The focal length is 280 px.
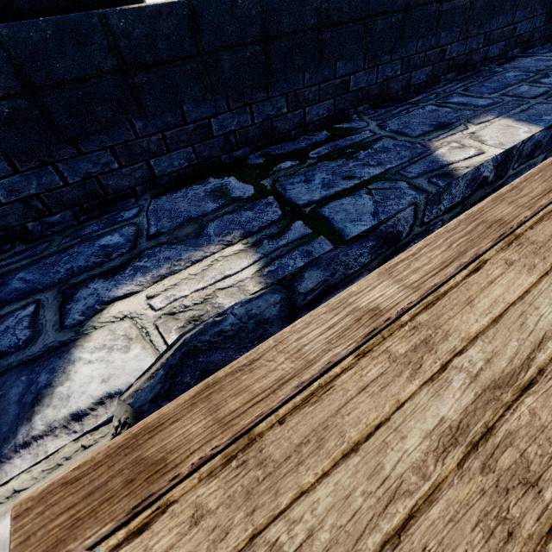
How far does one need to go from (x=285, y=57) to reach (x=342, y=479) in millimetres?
2723

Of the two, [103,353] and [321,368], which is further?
[103,353]

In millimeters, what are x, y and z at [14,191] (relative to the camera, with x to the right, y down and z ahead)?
(-1651, -531, 1741)

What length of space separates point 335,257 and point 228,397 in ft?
2.99

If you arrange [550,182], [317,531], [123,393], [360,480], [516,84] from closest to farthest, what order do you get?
[317,531], [360,480], [123,393], [550,182], [516,84]

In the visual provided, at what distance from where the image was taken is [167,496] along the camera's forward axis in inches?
30.4

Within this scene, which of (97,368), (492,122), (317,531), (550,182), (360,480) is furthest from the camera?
(492,122)

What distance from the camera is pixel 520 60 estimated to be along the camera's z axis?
3678 millimetres

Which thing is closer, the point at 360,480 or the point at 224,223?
the point at 360,480

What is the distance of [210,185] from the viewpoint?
2.13 m

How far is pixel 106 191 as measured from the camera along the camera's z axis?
6.63 feet

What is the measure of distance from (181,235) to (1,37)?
50.8 inches

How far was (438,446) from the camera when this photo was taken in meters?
0.78

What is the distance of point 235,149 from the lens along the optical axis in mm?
2395

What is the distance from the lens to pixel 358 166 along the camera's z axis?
2.05 meters

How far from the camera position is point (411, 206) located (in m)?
1.66

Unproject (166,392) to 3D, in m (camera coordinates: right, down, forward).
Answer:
(-0.48, 0.51, 1.20)

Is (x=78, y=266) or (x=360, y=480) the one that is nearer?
(x=360, y=480)

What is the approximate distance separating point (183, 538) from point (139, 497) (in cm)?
16

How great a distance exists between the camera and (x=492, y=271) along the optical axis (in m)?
1.20

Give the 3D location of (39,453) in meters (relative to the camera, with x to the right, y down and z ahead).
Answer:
(-0.76, 0.57, 0.89)

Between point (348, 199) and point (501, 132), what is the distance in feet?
5.03

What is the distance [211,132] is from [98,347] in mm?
1801
